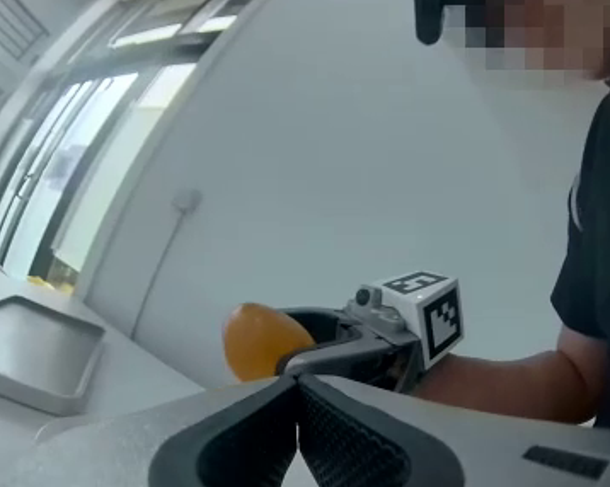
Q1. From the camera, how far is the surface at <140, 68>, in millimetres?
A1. 1691 millimetres, roughly.

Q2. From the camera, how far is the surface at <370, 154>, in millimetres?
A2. 845 millimetres, roughly.

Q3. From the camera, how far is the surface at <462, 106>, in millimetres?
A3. 866 millimetres, roughly.

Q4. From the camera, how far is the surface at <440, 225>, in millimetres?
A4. 745 millimetres, roughly.

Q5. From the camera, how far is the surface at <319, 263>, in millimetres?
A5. 754 millimetres, roughly.

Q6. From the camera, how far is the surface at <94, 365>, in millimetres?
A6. 356 millimetres, roughly.

